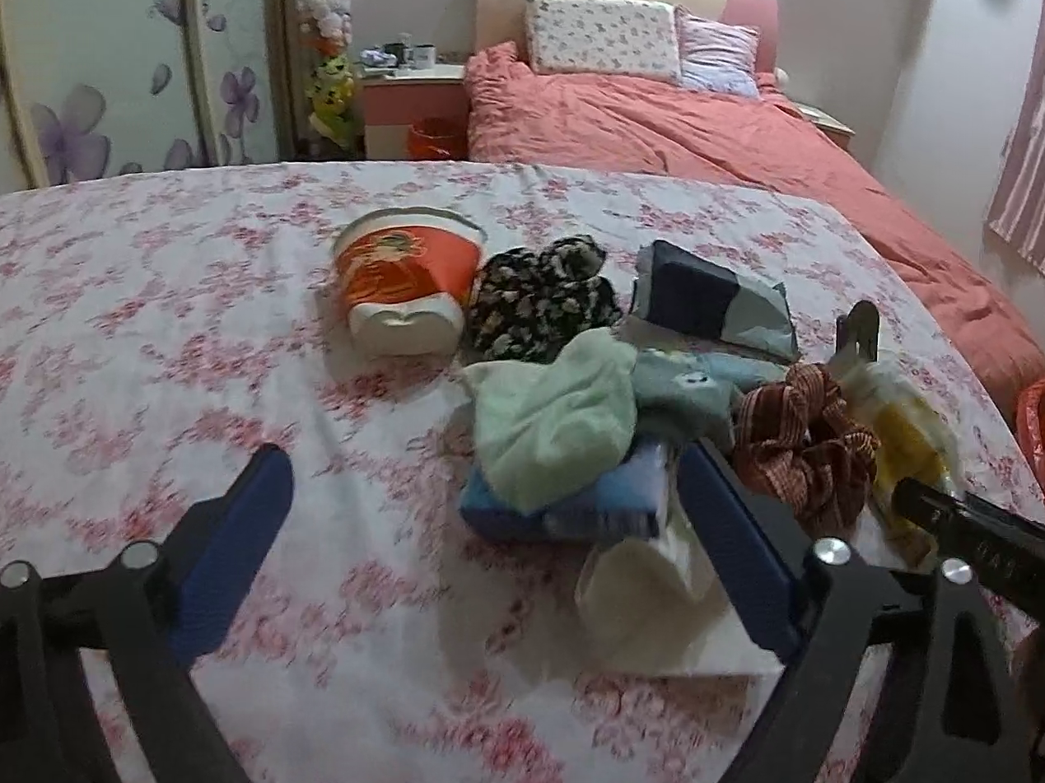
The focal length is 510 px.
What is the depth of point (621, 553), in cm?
14.7
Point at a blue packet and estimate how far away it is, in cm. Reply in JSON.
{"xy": [574, 505], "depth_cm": 15.7}
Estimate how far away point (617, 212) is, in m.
0.401
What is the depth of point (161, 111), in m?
1.122
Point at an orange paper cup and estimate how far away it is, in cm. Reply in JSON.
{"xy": [403, 285], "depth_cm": 25.7}
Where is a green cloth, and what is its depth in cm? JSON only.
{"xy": [555, 421], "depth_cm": 15.7}
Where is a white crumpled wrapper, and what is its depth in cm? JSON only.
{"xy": [655, 594], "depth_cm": 14.5}
